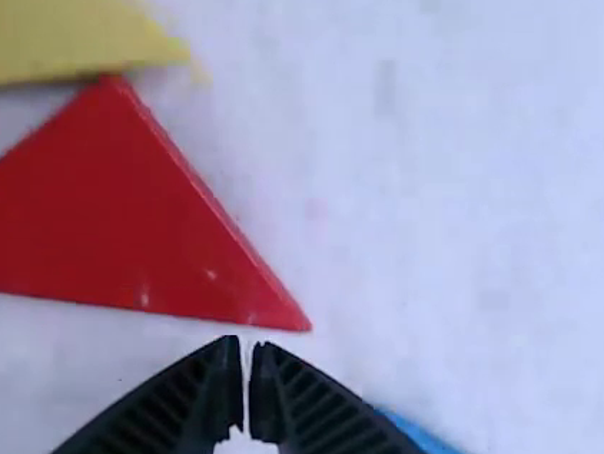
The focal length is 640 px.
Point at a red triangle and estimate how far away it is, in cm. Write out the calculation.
Position in the image: (92, 215)
Endpoints: (85, 303), (115, 77)
Size in pixels = √((115 − 85)² + (303 − 77)²) = 228 px
Actual size ≈ 4.8 cm
Depth = focal length × actual size / size in pixels = 640 × 4.8 / 228 = 13.5 cm
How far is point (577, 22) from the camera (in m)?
0.130
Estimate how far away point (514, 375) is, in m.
0.148
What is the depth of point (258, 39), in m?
0.132
